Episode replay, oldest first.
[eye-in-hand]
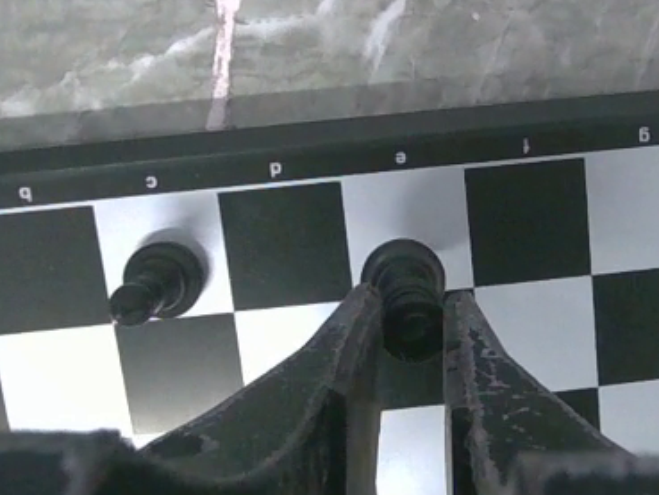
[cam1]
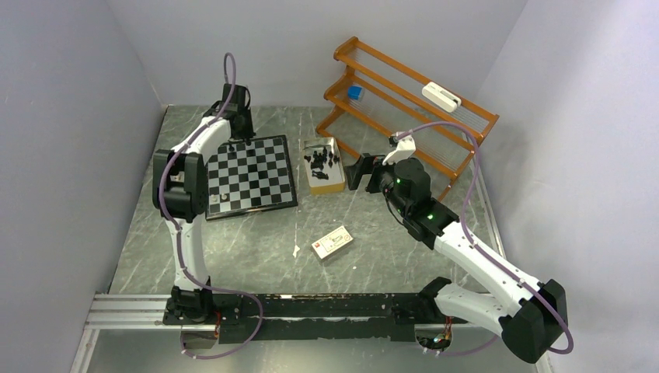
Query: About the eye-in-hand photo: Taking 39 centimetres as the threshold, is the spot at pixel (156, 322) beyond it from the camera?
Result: Nope.
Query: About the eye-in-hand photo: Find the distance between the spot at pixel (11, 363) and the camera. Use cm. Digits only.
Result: 21.8
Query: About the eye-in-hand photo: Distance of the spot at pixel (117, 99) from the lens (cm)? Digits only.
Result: 21.8
